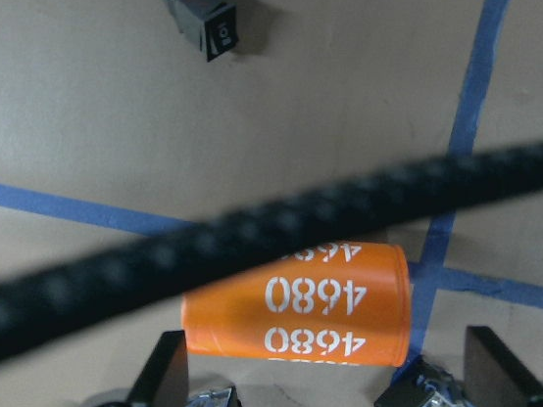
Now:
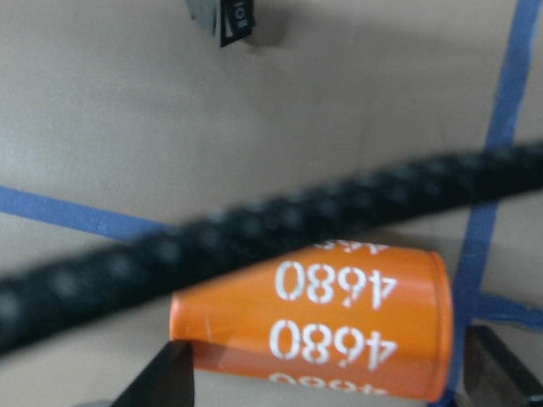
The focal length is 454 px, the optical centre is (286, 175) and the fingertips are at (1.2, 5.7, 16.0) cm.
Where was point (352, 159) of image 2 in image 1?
[331, 157]
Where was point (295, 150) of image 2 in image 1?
[280, 150]
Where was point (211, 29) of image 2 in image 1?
[198, 45]
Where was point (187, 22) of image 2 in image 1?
[176, 35]
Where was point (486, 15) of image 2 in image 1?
[454, 19]
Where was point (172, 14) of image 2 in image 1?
[162, 28]
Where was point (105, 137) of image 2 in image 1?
[107, 141]
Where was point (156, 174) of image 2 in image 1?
[156, 174]
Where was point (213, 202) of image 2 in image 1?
[209, 197]
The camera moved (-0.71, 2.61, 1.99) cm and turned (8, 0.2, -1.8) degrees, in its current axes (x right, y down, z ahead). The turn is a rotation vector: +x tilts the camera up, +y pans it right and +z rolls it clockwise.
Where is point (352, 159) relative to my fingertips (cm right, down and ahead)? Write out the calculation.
In image 1: (331, 157)
Lens distortion: small
Without the rotation = (331, 157) rotated by (-8, -0.2, 1.8) degrees = (329, 222)
Disparity in y = 222 - 159 = 63 px
Pixels from centre = 222 - 175 = 47 px
Depth = (focal length * move down - pixels from centre * move ahead) / disparity = (454 * 2.61 - 47 * 1.99) / 63 = (1184.94 - 93.53) / 63 = 1091.41 / 63 = 17.3 cm
Right of the camera = (x - centre x) * depth / focal length = (352 - 286) * 17.3 / 454 = 2.5 cm
Down from the camera = (y - centre y) * depth / focal length = (159 - 175) * 17.3 / 454 = -0.6 cm
Offset = (right, down, depth) - fingertips = (2.5, -0.6, 17.3) - (1.2, 5.7, 16.0) = (1.3, -6.3, 1.3) cm
Is that point where the fingertips would close? no
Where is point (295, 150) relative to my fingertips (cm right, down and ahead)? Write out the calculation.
In image 1: (280, 150)
Lens distortion: small
Without the rotation = (280, 150) rotated by (-8, -0.2, 1.8) degrees = (278, 213)
Disparity in y = 213 - 150 = 63 px
Pixels from centre = 213 - 175 = 38 px
Depth = (focal length * move down - pixels from centre * move ahead) / disparity = (454 * 2.61 - 38 * 1.99) / 63 = (1184.94 - 75.62) / 63 = 1109.32 / 63 = 17.6 cm
Right of the camera = (x - centre x) * depth / focal length = (295 - 286) * 17.6 / 454 = 0.3 cm
Down from the camera = (y - centre y) * depth / focal length = (150 - 175) * 17.6 / 454 = -1.0 cm
Offset = (right, down, depth) - fingertips = (0.3, -1.0, 17.6) - (1.2, 5.7, 16.0) = (-0.9, -6.7, 1.6) cm
Is that point where the fingertips would close? no
